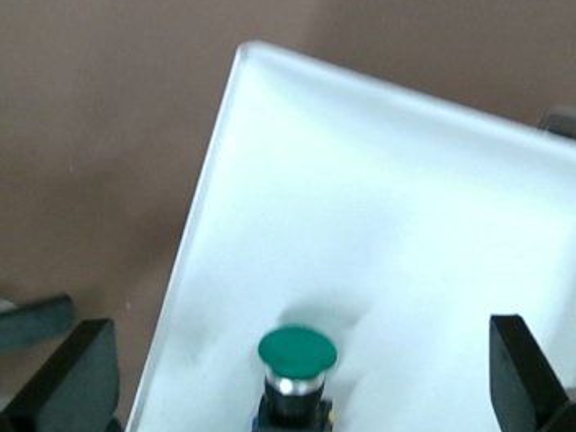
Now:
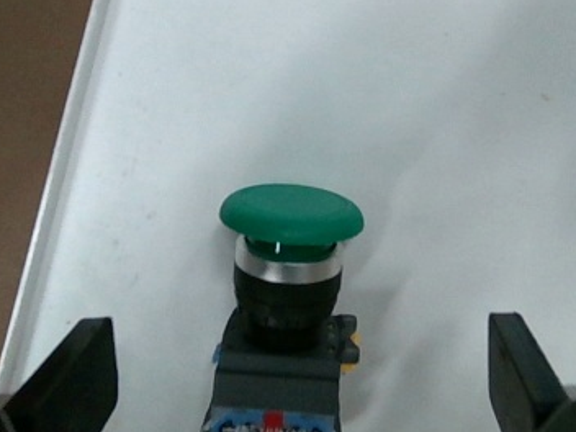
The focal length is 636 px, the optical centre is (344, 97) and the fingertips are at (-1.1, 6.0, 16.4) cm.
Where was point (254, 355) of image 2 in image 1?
[274, 428]
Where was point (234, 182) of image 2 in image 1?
[266, 329]
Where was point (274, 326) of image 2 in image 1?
[286, 414]
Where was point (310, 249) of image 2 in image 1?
[306, 374]
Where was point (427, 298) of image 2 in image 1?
[374, 389]
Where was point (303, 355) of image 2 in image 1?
[302, 428]
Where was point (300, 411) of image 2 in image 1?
out of view
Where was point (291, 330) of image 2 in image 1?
[295, 417]
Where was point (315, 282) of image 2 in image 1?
[309, 392]
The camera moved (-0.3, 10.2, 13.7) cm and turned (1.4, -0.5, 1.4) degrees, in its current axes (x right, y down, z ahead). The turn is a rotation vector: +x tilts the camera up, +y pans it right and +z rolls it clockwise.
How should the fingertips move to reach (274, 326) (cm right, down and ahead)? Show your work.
Match in image 1: (286, 414)
Lens distortion: small
Without the rotation = (286, 414) rotated by (-1.4, 0.5, -1.4) degrees = (299, 435)
Shift in y = 435 - 326 = 109 px
Pixels from centre = 435 - 97 = 338 px
Depth = (focal length * move down - pixels from centre * move ahead) / shift = (636 * 10.2 - 338 * 13.7) / 109 = (6487.2 - 4630.6) / 109 = 1856.6 / 109 = 17.0 cm
Right of the camera = (x - centre x) * depth / focal length = (274 - 344) * 17.0 / 636 = -1.9 cm
Down from the camera = (y - centre y) * depth / focal length = (326 - 97) * 17.0 / 636 = 6.1 cm
Offset = (right, down, depth) - fingertips = (-1.9, 6.1, 17.0) - (-1.1, 6.0, 16.4) = (-0.8, 0.1, 0.6) cm
Would the fingertips close on that exact spot? maybe
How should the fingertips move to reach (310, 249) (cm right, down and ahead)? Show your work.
Match in image 1: (306, 374)
Lens distortion: small
Without the rotation = (306, 374) rotated by (-1.4, 0.5, -1.4) degrees = (318, 393)
Shift in y = 393 - 249 = 144 px
Pixels from centre = 393 - 97 = 296 px
Depth = (focal length * move down - pixels from centre * move ahead) / shift = (636 * 10.2 - 296 * 13.7) / 144 = (6487.2 - 4055.2) / 144 = 2432 / 144 = 16.9 cm
Right of the camera = (x - centre x) * depth / focal length = (310 - 344) * 16.9 / 636 = -0.9 cm
Down from the camera = (y - centre y) * depth / focal length = (249 - 97) * 16.9 / 636 = 4.0 cm
Offset = (right, down, depth) - fingertips = (-0.9, 4.0, 16.9) - (-1.1, 6.0, 16.4) = (0.2, -2.0, 0.5) cm
Would the fingertips close on that exact spot? no
